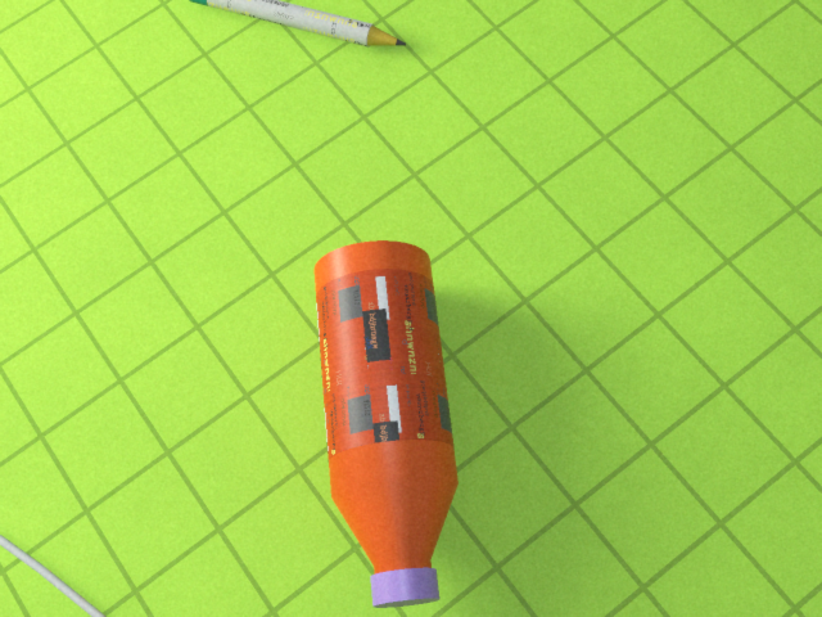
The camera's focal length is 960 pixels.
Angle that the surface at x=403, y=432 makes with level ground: 17 degrees
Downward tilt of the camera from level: 68 degrees
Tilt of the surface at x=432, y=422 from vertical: 43 degrees
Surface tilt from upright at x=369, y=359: 83 degrees
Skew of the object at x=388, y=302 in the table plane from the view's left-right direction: 84 degrees
